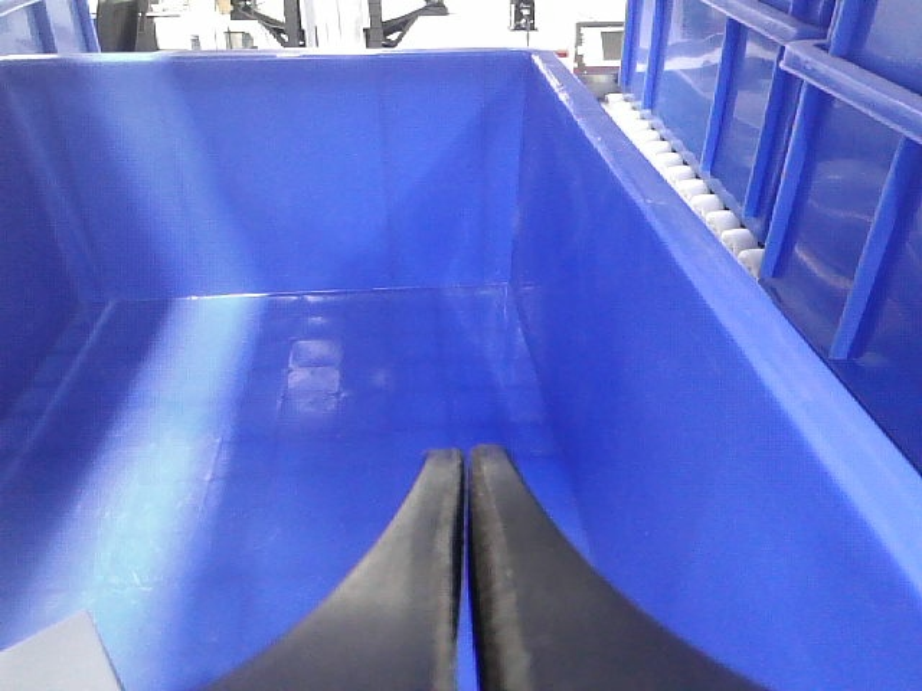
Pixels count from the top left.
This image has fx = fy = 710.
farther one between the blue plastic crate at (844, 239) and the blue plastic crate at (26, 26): blue plastic crate at (26, 26)
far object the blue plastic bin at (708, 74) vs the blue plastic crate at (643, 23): blue plastic crate
